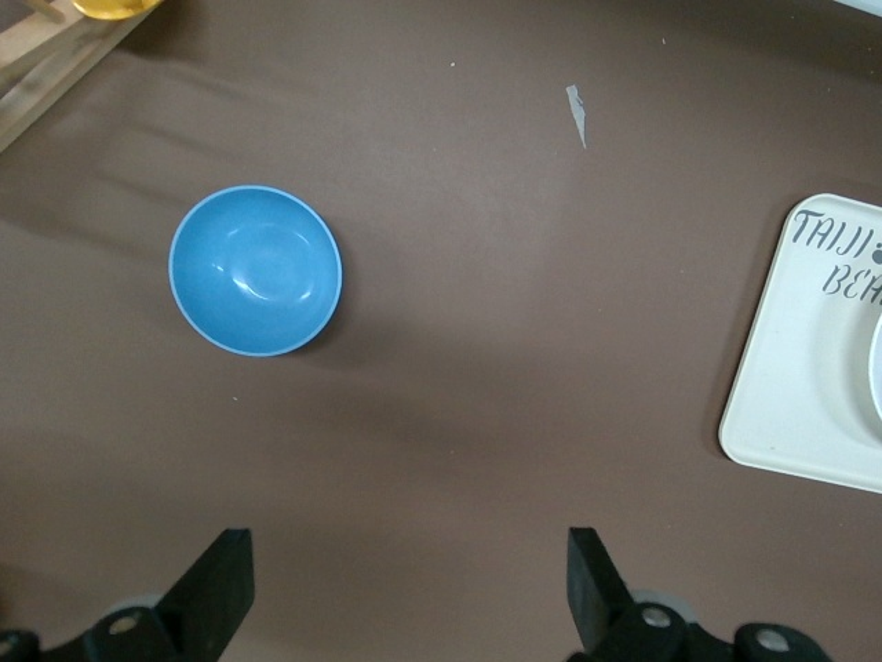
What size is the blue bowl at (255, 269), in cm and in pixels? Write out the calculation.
True span: about 13.5 cm
Opposite edges: (170, 270), (341, 270)
Span in pixels = 341 - 170 = 171 px
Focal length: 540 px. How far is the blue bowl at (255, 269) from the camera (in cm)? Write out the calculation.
Distance = focal length * true span / span in pixels = 540 * 13.5 / 171 = 42.6 cm
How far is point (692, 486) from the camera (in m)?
0.531
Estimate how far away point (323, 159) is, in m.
0.461
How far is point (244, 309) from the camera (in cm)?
46.2
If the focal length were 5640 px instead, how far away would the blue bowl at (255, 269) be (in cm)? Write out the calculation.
Distance = focal length * true span / span in pixels = 5640 * 13.5 / 171 = 445.3 cm
